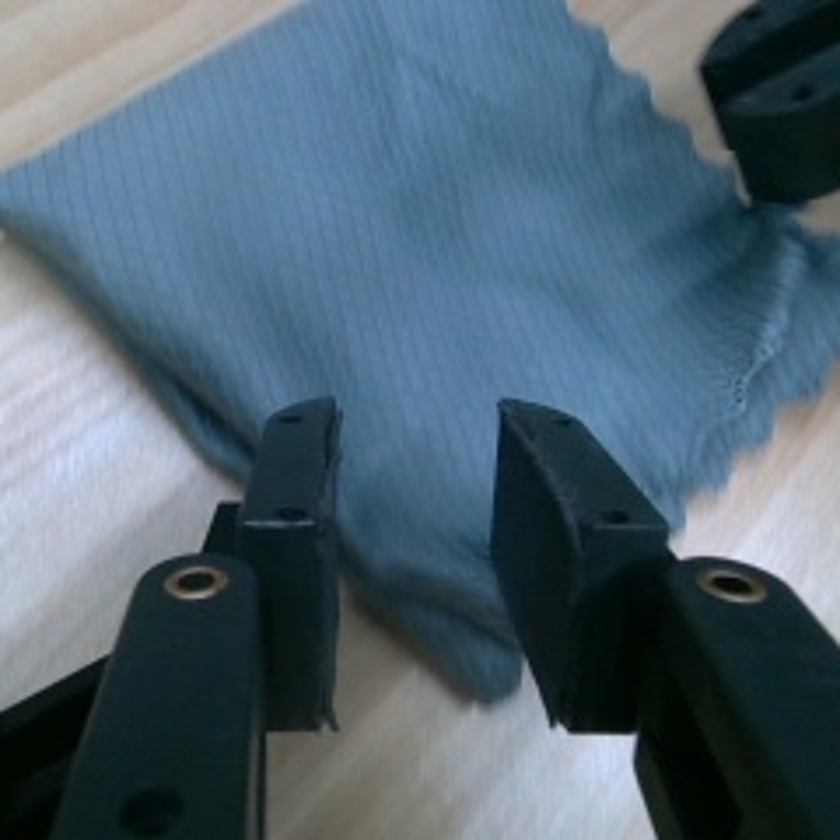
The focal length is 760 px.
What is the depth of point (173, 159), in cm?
14.0
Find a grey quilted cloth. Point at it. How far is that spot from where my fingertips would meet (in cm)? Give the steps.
Where the fingertips would meet: at (408, 471), depth ≈ 11.4 cm
Grey quilted cloth: at (397, 218), depth ≈ 14.9 cm
Ahead = object depth − fingertip depth = 14.9 − 11.4 = 3.5 cm
Right of the fingertips ≈ 0.1 cm
Down from the fingertips ≈ -4.7 cm
Total distance = √(ahead² + right² + down²) = √(3.5² + 0.1² + (-4.7)²) = 5.9 cm
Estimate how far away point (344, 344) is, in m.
0.137
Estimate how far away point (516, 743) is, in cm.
11.5
